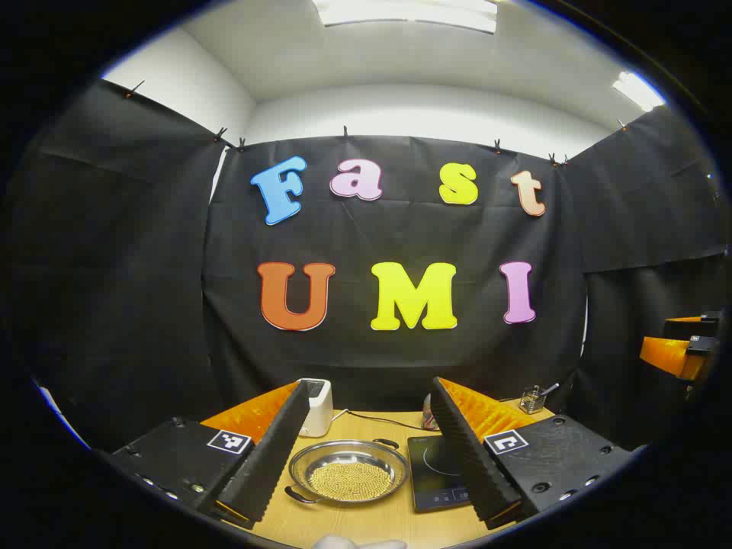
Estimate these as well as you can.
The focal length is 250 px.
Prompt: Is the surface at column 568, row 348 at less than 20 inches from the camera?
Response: nope

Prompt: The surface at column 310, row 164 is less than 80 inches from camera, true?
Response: yep

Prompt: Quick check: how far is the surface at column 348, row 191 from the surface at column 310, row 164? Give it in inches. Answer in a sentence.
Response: The distance from the surface at column 348, row 191 to the surface at column 310, row 164 is 9.3 inches.

